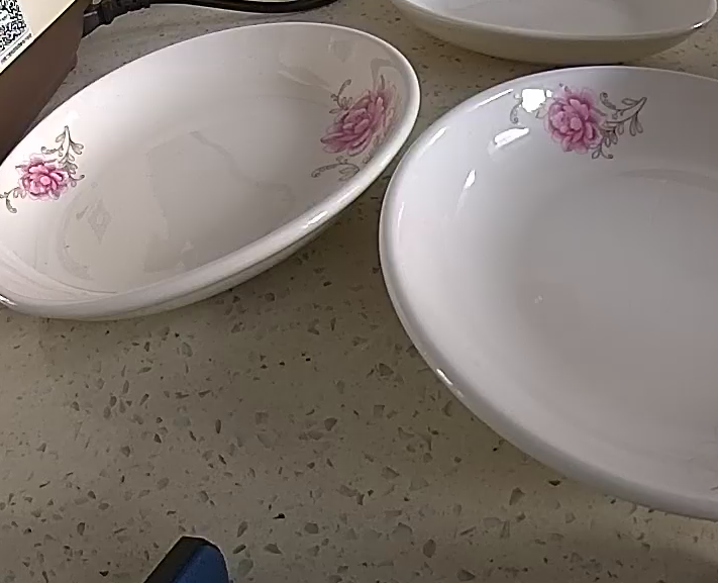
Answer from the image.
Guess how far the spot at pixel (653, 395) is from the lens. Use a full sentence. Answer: The spot at pixel (653, 395) has a depth from the camera of 0.123 m.
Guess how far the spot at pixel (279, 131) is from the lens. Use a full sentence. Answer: The spot at pixel (279, 131) has a depth from the camera of 0.223 m.
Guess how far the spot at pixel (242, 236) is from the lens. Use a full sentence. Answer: The spot at pixel (242, 236) has a depth from the camera of 0.187 m.
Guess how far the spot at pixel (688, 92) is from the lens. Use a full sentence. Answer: The spot at pixel (688, 92) has a depth from the camera of 0.168 m.
